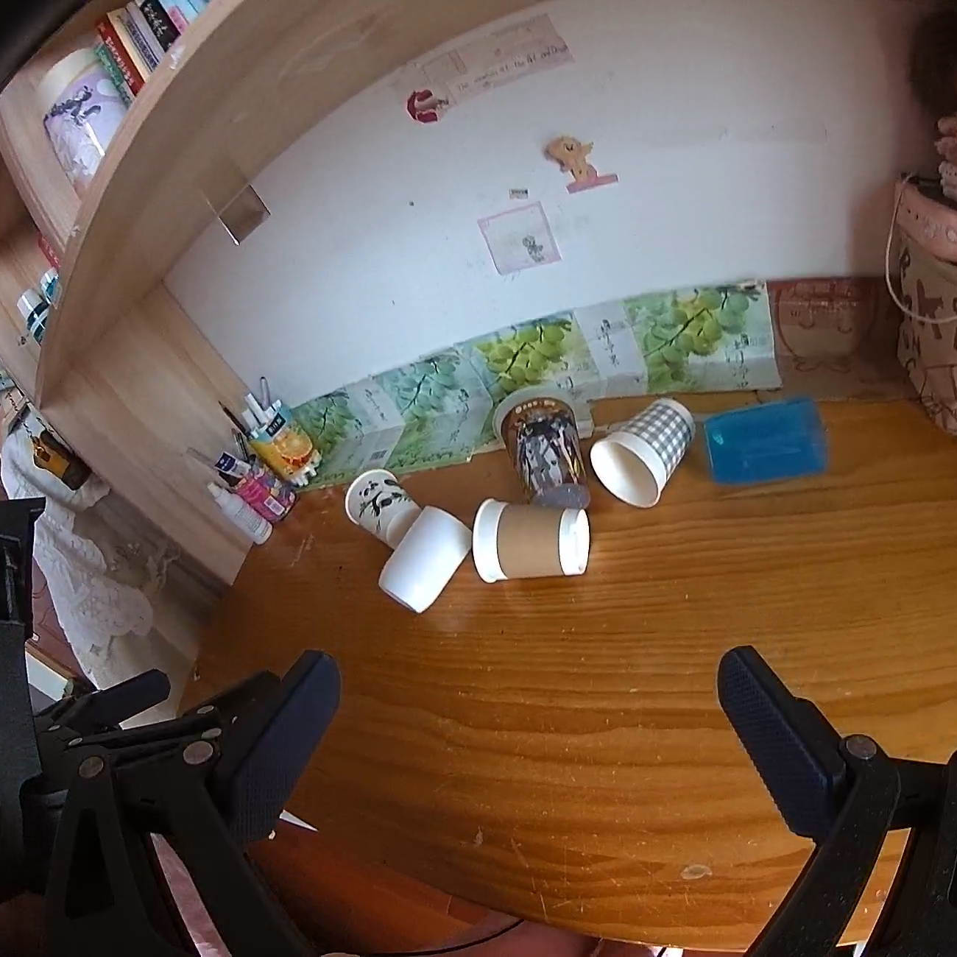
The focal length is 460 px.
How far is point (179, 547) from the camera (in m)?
0.56
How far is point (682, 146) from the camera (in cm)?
29.4
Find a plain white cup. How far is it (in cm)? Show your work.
Position in the image: (436, 543)
Opposite edges: (397, 601), (454, 517)
Apparent size = √((454 - 397)² + (601 - 517)²) = 102 px
True size ≈ 9.3 cm
Distance from the camera = focal length · true size / apparent size = 460 · 9.3 / 102 = 41.9 cm
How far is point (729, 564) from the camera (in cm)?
33.9
